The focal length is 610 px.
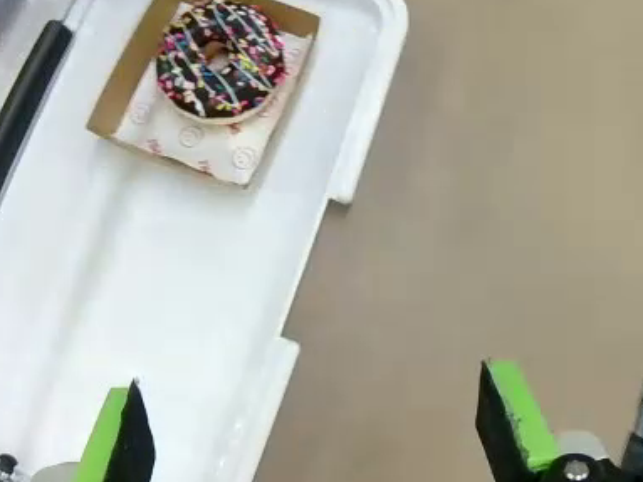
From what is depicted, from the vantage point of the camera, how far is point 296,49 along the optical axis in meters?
0.439

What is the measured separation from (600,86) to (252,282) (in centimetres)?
31.4

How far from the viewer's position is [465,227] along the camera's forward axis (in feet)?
1.399

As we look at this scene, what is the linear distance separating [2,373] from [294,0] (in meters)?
0.363

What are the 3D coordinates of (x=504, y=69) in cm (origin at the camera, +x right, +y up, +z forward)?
(14.4, 13.2, 44.8)

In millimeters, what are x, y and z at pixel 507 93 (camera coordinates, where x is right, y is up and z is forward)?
(145, 112, 445)

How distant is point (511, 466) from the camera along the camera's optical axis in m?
0.112

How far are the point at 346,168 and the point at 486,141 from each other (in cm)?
11.3

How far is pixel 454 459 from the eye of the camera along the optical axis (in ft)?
1.301

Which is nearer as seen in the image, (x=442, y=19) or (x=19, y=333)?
(x=19, y=333)

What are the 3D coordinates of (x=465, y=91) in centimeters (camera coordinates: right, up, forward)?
(11.1, 11.3, 44.5)

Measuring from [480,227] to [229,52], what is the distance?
0.217 m

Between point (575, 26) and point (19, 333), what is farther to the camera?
point (575, 26)

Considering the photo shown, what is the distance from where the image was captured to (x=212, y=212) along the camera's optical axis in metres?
0.425

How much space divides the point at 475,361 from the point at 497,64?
227mm

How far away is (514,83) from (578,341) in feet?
0.662

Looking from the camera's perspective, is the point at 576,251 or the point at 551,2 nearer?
the point at 576,251

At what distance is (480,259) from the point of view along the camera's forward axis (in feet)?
1.385

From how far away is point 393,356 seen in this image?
41.1 cm

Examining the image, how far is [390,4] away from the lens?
0.432m

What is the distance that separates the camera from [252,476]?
0.379 meters
